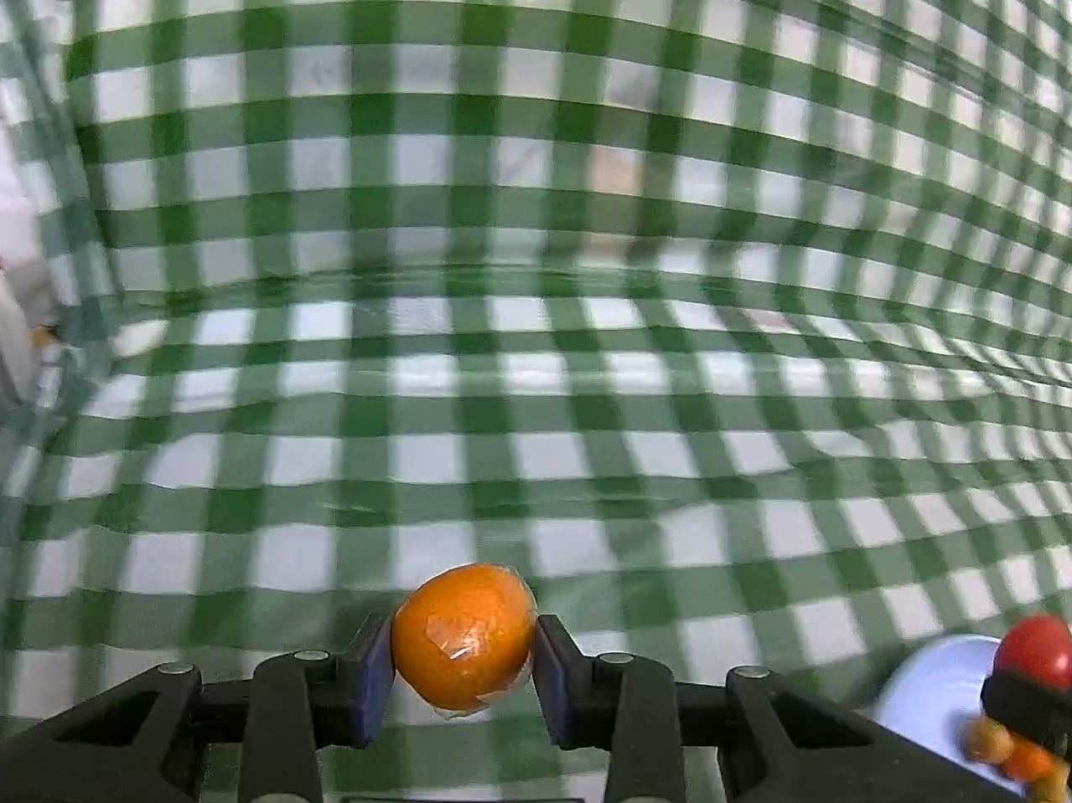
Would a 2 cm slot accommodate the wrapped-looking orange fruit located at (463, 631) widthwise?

no

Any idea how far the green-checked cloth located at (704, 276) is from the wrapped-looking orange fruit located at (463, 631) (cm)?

They're about 36.1 cm apart.

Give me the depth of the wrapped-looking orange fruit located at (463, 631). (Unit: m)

0.134 m or so.

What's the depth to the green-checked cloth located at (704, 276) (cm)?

Maybe 40.1 cm.

